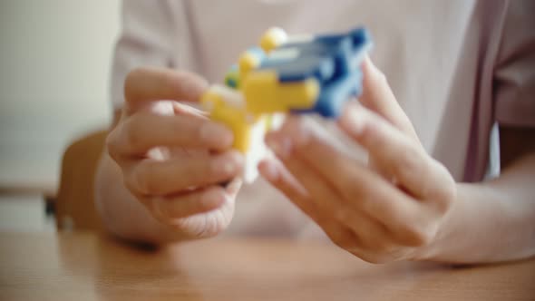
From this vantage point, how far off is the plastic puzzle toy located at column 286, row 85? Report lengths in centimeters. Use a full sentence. The plastic puzzle toy located at column 286, row 85 appears at a camera distance of 34.5 cm.
